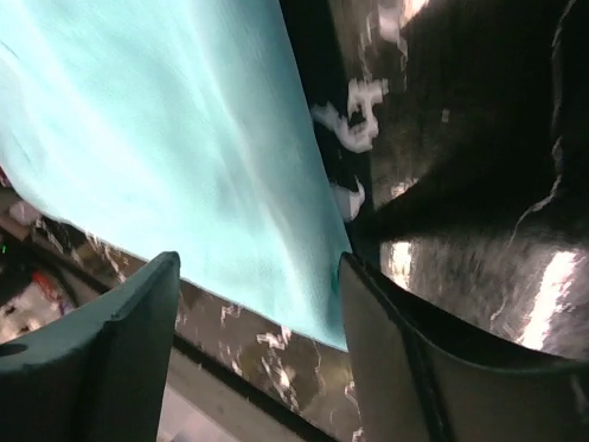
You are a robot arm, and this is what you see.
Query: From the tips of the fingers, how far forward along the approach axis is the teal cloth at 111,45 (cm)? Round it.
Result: Looks like 5 cm.
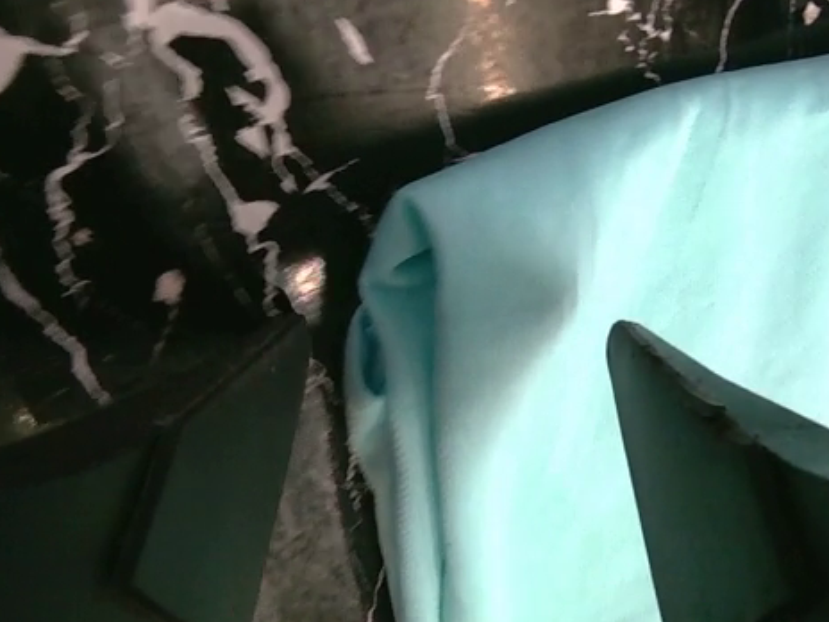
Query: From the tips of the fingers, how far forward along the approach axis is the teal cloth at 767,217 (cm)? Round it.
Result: Looks like 5 cm.
